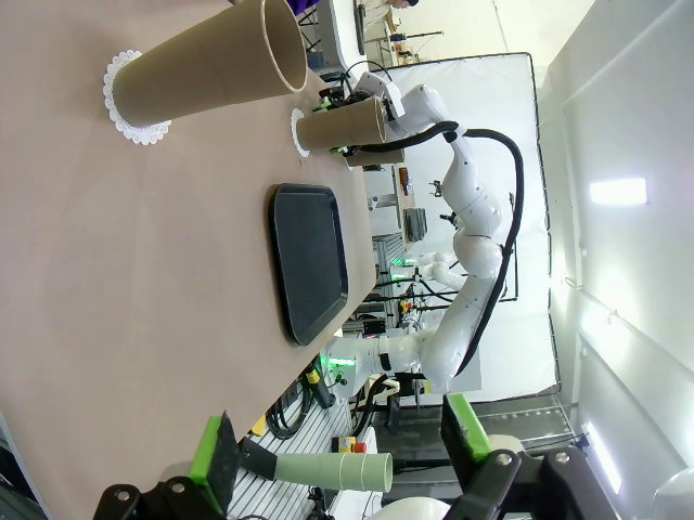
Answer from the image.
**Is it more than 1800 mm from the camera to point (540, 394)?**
yes

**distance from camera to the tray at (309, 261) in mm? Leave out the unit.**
741

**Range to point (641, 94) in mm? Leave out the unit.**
1958

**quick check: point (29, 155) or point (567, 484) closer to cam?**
point (567, 484)

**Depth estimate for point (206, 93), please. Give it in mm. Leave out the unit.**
272

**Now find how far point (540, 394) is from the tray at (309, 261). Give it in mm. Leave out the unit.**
4430

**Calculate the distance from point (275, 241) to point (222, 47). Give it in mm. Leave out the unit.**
361

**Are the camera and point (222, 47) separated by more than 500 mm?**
no

